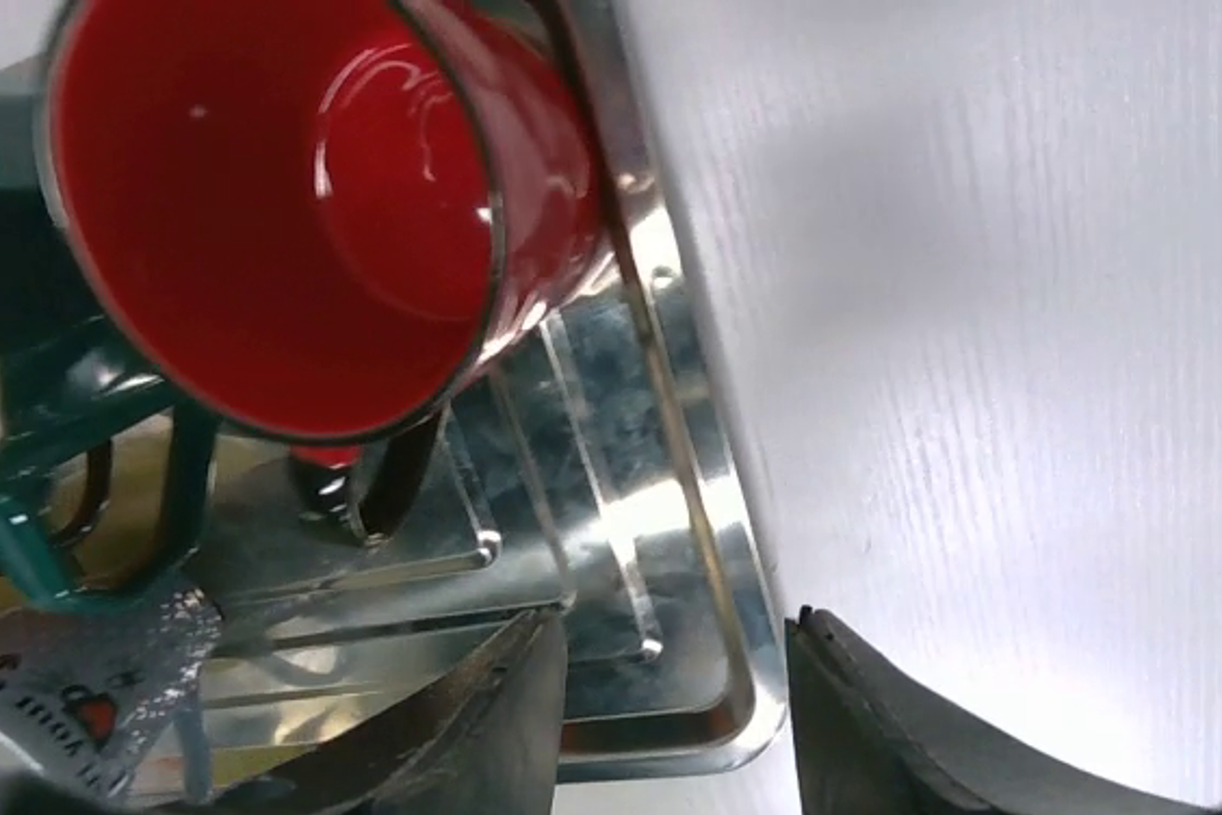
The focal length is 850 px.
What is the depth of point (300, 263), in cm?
20.6
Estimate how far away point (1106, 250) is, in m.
0.200
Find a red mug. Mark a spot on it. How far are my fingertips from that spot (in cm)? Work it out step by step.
Where the fingertips would meet: pixel (674, 631), depth ≈ 14.9 cm
Red mug: pixel (293, 207), depth ≈ 20.6 cm
Forward = object depth - fingertip depth = 20.6 - 14.9 = 5.7 cm
Right of the fingertips ≈ -9.4 cm
Down from the fingertips ≈ -9.7 cm
Distance = √(forward² + right² + down²) = √(5.7² + (-9.4)² + (-9.7)²) = 14.7 cm
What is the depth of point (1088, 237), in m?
0.199
